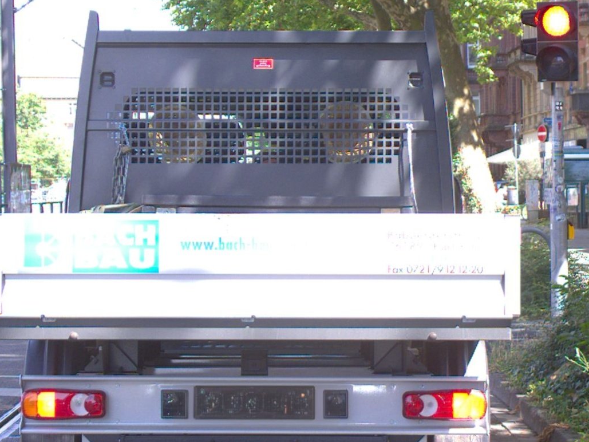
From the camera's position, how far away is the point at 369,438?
26.3 feet

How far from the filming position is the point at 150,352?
27.5 feet

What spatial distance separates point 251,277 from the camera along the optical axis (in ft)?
25.0

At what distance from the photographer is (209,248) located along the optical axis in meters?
7.64

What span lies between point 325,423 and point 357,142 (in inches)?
92.5

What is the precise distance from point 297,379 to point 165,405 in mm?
941

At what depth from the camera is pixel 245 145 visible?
393 inches

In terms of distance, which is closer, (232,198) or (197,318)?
(197,318)

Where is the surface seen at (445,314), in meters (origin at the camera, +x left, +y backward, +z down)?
(-0.58, -7.60, 0.36)

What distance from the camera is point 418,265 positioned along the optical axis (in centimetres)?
758

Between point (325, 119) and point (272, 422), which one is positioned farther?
point (325, 119)

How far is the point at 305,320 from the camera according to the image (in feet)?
25.0

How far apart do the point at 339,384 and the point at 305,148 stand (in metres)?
1.65

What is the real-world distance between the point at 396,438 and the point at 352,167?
96.2 inches

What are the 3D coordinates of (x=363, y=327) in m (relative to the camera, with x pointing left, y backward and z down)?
(-0.27, -7.60, 0.41)

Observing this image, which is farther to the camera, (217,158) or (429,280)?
(217,158)

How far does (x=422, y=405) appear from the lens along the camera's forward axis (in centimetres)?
797

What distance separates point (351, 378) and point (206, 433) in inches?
39.6

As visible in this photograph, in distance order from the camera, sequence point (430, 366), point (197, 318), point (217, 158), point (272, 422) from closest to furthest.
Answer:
point (197, 318) → point (272, 422) → point (430, 366) → point (217, 158)

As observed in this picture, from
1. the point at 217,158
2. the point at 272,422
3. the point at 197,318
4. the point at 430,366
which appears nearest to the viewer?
the point at 197,318

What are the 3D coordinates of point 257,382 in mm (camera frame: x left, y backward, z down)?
(167, -8751, 718)

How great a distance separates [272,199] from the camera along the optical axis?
1003 cm

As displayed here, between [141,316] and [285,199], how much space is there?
2.53 metres
